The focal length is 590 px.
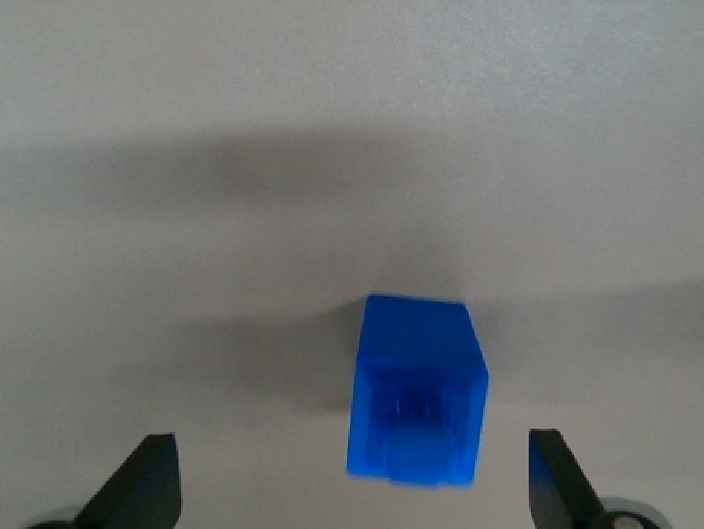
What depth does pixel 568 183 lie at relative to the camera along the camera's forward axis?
0.804 ft

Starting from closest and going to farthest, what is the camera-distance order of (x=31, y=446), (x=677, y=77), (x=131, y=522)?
(x=131, y=522), (x=677, y=77), (x=31, y=446)

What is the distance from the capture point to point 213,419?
285 mm

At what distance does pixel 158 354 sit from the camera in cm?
27.8

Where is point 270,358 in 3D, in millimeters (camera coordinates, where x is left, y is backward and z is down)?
(36, -275, 42)

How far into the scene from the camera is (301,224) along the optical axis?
258 mm

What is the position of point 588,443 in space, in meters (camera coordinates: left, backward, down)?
(-0.111, -0.275, 0.084)

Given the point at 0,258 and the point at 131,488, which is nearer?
the point at 131,488

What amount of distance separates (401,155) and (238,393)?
5.19 inches

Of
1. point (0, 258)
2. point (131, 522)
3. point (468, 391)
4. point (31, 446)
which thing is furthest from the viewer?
point (31, 446)

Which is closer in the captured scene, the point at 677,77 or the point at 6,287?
the point at 677,77

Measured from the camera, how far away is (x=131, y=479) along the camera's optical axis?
124 mm

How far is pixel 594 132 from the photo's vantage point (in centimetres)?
23.9

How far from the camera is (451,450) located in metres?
0.194

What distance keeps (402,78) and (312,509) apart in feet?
0.676

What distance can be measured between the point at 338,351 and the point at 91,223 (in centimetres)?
12.2

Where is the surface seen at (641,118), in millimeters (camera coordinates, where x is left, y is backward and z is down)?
(-122, -236, -61)

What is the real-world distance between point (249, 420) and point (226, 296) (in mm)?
61

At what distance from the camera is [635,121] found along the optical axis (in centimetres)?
23.7

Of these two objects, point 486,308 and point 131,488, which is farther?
point 486,308

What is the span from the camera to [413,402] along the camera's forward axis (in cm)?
19.9

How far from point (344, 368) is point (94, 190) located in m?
0.134

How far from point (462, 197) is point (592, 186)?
0.184 ft
